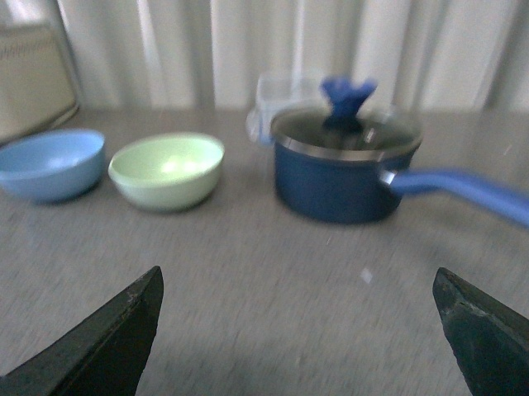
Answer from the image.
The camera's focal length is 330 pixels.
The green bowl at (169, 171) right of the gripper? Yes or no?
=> no
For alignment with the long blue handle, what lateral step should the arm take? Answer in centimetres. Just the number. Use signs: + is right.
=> 14.3
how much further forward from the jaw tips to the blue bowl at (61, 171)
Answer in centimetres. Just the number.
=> 27.9
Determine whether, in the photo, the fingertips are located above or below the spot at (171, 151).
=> below
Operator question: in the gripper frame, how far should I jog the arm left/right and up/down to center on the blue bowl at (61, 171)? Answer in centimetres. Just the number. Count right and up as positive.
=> [-25.1, -9.4]
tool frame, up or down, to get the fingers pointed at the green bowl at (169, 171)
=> down
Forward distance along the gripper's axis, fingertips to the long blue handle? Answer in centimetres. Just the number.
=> 16.6
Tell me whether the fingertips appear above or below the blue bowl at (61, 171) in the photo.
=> below
